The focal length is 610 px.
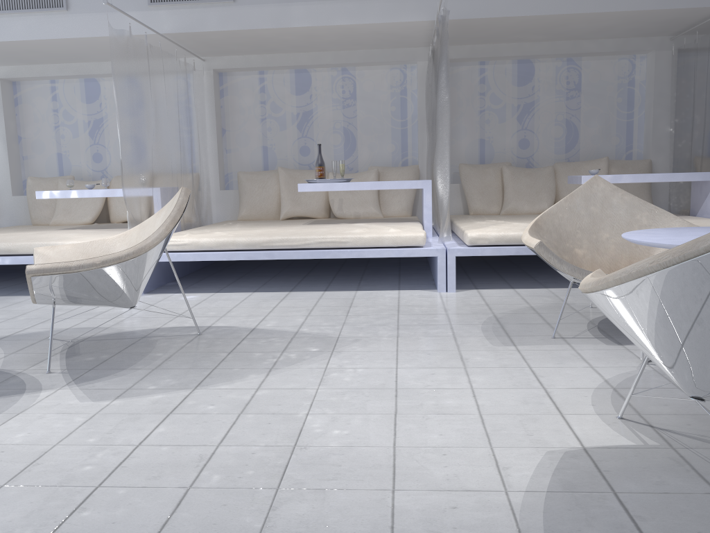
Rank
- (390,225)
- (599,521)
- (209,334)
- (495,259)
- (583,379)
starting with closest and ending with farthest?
1. (599,521)
2. (583,379)
3. (209,334)
4. (390,225)
5. (495,259)

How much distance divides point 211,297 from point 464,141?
320 centimetres

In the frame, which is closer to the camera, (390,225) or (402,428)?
(402,428)

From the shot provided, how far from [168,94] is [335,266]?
2025 millimetres

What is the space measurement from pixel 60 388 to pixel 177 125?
11.0 ft

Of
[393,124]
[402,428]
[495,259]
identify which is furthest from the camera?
[393,124]

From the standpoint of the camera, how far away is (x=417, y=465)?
65.4 inches

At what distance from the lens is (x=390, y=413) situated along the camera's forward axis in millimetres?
2031

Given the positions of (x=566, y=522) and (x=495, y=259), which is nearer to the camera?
(x=566, y=522)

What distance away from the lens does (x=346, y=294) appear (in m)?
4.17

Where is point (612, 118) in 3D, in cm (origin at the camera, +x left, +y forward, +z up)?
(-252, 601, 145)

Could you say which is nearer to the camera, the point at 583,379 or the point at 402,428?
the point at 402,428

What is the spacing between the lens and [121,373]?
256 centimetres

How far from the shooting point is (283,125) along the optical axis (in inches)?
247

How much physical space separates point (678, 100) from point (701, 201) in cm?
116

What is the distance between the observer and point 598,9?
4.77 m

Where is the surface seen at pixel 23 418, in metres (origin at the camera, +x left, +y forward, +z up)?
(1.13, 2.09, -0.51)

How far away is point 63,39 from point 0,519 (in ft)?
15.5

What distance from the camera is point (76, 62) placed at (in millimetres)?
6093

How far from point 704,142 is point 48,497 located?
5309 mm

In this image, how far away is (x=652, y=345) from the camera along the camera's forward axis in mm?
1505

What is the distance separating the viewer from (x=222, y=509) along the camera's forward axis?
4.80 feet

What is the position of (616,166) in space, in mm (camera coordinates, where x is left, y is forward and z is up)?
(-2466, 5794, 944)
